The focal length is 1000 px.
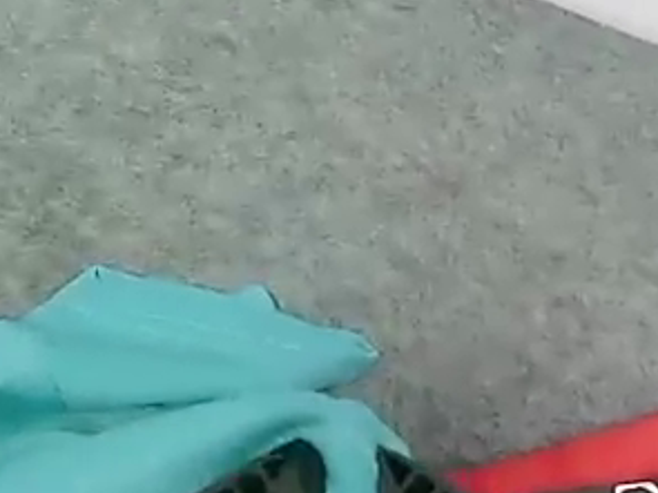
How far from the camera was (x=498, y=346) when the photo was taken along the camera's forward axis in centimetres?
40.0

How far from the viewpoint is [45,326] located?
338 mm

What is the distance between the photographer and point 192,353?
34.0 centimetres

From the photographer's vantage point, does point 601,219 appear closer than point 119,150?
No

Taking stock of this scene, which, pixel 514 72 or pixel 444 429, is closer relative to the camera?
pixel 444 429

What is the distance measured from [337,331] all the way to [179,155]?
94mm

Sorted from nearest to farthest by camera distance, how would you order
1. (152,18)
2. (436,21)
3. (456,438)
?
(456,438) → (152,18) → (436,21)

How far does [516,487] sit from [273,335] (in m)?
0.100

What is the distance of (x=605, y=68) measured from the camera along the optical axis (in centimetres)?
49.9

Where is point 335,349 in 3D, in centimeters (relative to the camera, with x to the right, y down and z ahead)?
(0.2, 3.7, 36.0)

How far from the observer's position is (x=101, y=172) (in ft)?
1.259

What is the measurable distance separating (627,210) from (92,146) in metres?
0.237

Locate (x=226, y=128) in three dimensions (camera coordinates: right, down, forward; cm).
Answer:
(-4.1, -4.7, 41.1)

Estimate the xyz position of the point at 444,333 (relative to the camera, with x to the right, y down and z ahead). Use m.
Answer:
(0.046, 0.035, 0.396)

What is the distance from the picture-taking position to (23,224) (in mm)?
365

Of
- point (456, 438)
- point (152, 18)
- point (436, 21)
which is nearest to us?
point (456, 438)

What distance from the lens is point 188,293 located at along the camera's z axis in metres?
0.362

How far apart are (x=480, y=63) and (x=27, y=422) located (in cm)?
26.9

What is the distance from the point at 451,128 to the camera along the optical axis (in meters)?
0.448

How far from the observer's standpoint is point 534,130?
18.25 inches

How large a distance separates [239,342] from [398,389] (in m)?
0.068

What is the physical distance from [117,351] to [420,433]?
115 millimetres

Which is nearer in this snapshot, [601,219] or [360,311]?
[360,311]
